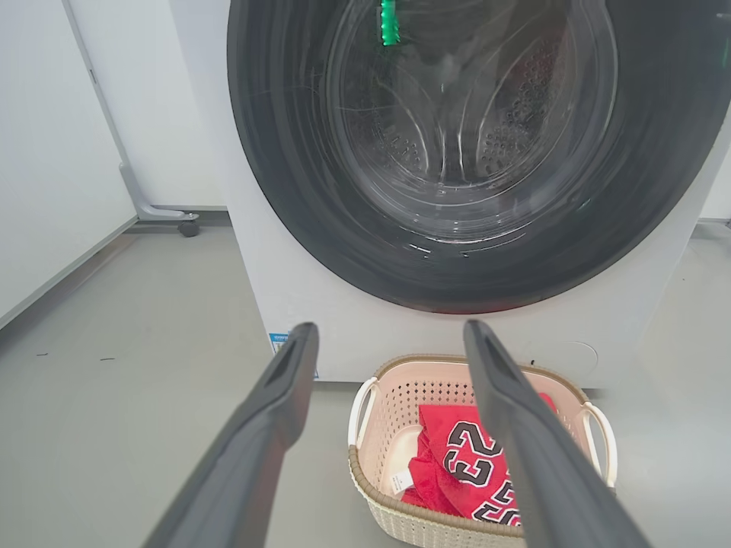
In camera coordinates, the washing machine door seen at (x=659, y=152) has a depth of 34.4 centimeters.
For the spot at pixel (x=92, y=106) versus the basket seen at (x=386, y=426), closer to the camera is the basket seen at (x=386, y=426).
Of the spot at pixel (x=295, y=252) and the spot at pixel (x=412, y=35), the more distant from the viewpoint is the spot at pixel (x=295, y=252).
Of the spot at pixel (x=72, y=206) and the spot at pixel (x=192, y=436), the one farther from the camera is the spot at pixel (x=72, y=206).
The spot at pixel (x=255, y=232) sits 50.3 centimeters from the camera.
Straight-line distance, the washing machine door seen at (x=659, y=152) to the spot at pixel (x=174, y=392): 79.0 centimeters.
